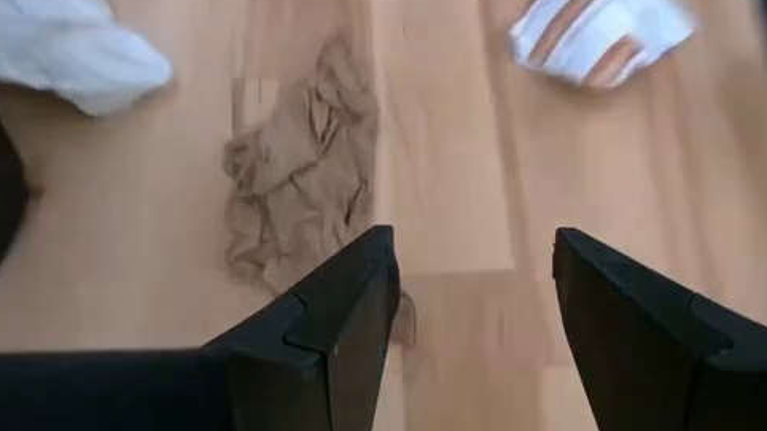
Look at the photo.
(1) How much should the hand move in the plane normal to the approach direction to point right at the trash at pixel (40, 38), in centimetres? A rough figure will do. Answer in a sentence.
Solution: To center the trash at pixel (40, 38) on the tool axis, the gripper moves 15 centimetres left and 4 centimetres up.
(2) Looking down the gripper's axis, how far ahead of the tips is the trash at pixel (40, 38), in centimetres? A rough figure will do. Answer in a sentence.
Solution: Measured along the approach axis, the fingertips are short of the trash at pixel (40, 38) by 9 centimetres.
